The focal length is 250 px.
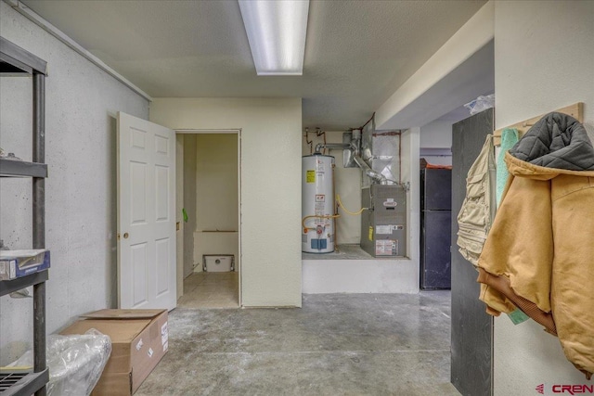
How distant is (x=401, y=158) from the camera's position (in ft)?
12.7

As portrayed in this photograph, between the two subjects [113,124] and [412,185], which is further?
[412,185]

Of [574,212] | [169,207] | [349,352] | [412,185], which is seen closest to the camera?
[574,212]

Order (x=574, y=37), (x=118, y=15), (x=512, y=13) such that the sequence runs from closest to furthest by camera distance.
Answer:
(x=574, y=37)
(x=512, y=13)
(x=118, y=15)

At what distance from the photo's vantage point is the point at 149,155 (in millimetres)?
2674

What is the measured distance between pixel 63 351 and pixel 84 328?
0.31m

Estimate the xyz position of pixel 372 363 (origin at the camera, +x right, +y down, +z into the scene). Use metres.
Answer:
(0.61, 1.33, 2.05)

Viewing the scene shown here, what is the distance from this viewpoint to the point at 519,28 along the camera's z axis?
4.14ft

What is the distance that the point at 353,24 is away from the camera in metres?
1.71

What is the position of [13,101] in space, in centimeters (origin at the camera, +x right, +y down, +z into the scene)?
(-171, -58, 154)

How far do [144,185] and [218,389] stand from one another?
197 cm

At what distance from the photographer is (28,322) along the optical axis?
1598mm

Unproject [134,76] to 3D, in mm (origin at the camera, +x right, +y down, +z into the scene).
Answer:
(-1593, -1189, 2486)

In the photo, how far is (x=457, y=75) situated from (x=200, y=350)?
309 centimetres

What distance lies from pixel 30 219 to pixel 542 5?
9.89 feet

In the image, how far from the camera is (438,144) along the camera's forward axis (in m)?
4.32

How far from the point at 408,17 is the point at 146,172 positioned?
8.69 feet

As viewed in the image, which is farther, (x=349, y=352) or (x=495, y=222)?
(x=349, y=352)

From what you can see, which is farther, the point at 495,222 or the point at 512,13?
the point at 512,13

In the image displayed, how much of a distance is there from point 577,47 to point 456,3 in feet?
2.64

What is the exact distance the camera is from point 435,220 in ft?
11.8

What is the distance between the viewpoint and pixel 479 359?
5.03ft

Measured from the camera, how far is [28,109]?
1.62 m
